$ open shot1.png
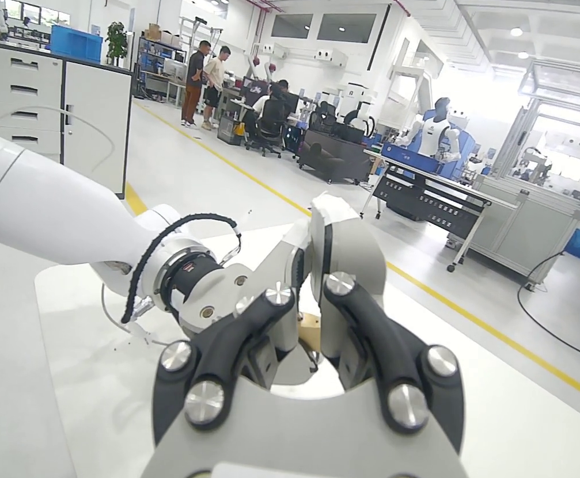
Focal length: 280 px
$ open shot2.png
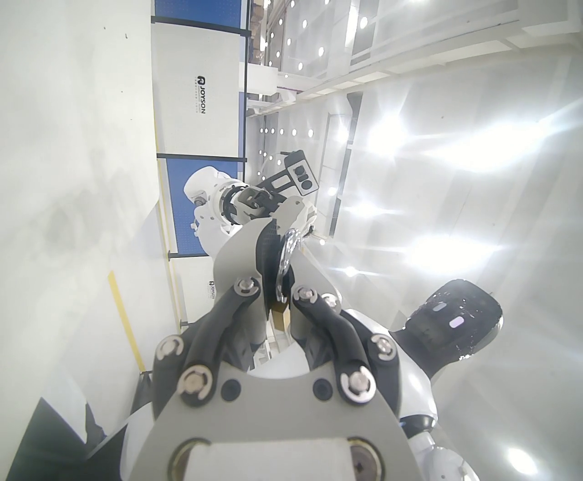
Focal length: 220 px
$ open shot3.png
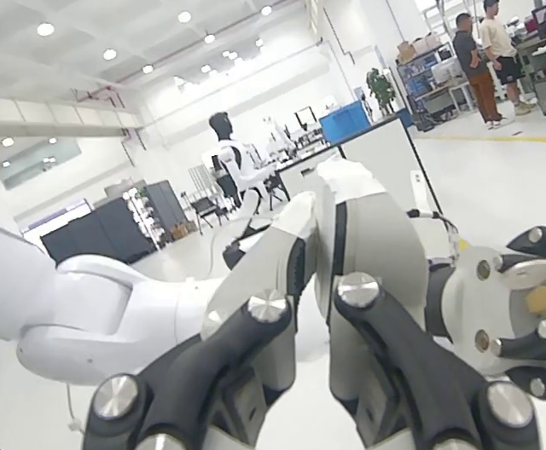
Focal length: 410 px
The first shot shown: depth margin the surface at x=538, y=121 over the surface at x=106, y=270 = 2.13 m.
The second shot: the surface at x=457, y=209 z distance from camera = 3.89 m.
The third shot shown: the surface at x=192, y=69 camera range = 6.25 m.
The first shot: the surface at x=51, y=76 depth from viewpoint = 1.52 m.
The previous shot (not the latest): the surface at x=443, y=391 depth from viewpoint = 3.56 m.
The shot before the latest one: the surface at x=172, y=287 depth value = 3.73 m.
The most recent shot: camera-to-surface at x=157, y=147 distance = 6.26 m.
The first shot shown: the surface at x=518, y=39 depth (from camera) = 4.24 m.
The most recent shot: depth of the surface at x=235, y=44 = 6.21 m.
